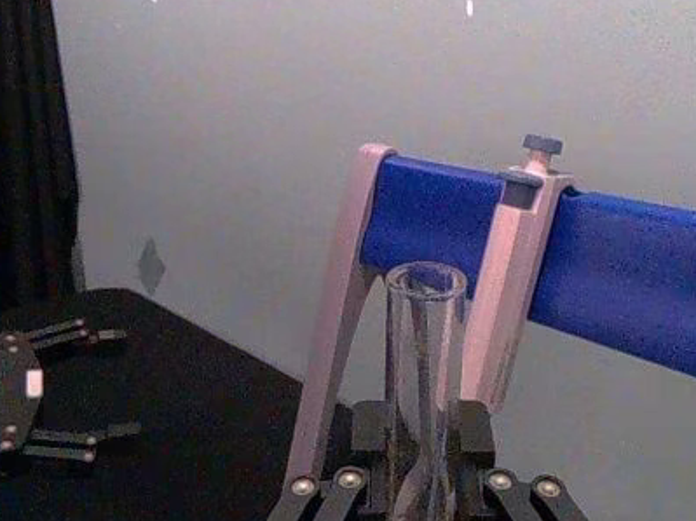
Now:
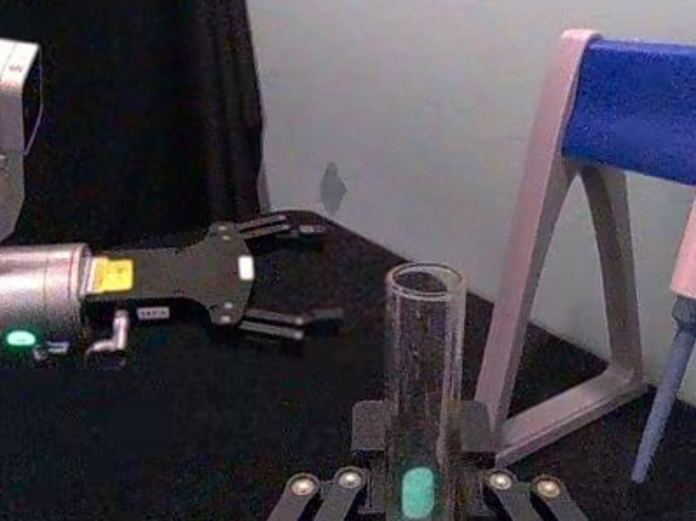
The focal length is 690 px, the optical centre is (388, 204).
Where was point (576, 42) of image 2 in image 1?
[373, 156]
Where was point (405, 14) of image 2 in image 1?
[224, 100]
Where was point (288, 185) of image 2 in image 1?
[105, 261]
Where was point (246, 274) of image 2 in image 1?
[34, 390]
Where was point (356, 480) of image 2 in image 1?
on the gripper
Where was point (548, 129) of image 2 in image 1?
[347, 239]
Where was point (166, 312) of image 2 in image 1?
out of view
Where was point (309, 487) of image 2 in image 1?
on the gripper
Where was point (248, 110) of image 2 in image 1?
[60, 182]
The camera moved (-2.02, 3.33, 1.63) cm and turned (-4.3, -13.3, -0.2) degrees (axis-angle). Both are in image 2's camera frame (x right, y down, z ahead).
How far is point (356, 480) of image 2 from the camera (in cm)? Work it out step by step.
In image 1: it moves with the camera, so can't triangulate
Estimated depth ~ 13.7 cm
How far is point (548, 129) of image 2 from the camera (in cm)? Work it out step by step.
In image 1: (347, 239)
Lens distortion: small
Without the rotation = (347, 239) rotated by (4.3, 13.3, 0.2) degrees = (508, 187)
Shift in y = 187 - 129 = 58 px
Pixels from centre = 187 - 204 = -17 px
Depth = (focal length * move down - pixels from centre * move ahead) / shift = (690 * 3.33 - (-17) * 1.63) / 58 = (2297.7 - (-27.71)) / 58 = 2325.41 / 58 = 40.1 cm
